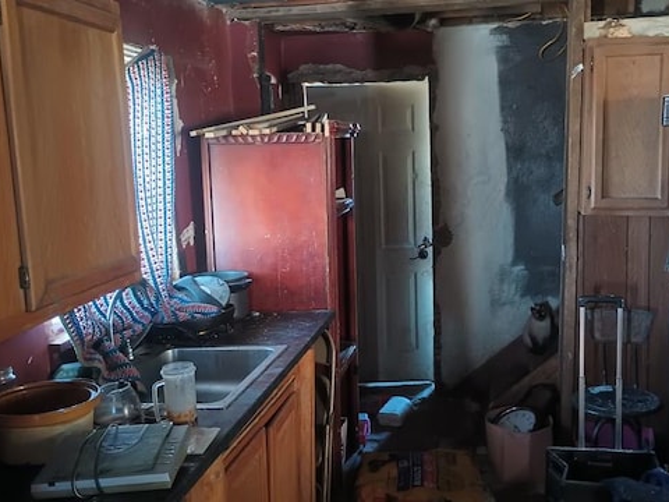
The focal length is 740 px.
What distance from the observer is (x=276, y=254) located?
119 inches

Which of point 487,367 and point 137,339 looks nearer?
point 137,339

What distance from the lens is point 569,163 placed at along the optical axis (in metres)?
3.19

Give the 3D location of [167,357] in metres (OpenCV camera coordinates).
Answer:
(-0.55, 0.36, 2.51)

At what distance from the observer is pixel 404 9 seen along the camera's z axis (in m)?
3.19

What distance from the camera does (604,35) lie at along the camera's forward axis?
309 centimetres

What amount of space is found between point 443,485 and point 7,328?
1.99 meters

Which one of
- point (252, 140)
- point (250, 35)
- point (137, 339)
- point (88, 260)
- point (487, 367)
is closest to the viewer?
point (88, 260)

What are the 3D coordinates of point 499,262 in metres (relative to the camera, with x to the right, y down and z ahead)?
(0.93, 0.07, 4.15)

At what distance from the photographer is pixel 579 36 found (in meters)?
3.14

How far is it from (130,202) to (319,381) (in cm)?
141

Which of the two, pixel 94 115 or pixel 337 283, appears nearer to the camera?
pixel 94 115

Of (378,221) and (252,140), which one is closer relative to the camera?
(252,140)

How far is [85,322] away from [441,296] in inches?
96.9

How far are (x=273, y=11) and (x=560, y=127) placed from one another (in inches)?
65.4

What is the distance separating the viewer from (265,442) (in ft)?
6.95

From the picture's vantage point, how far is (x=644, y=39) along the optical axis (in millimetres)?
3012

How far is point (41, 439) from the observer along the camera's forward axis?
155 centimetres

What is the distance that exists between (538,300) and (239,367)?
2.18m

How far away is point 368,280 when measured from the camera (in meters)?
4.50

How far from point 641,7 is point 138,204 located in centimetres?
228

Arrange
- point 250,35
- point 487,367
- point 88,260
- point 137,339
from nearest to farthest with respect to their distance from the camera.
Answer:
point 88,260, point 137,339, point 250,35, point 487,367

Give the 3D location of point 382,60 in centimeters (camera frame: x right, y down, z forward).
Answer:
(27, -105, 410)
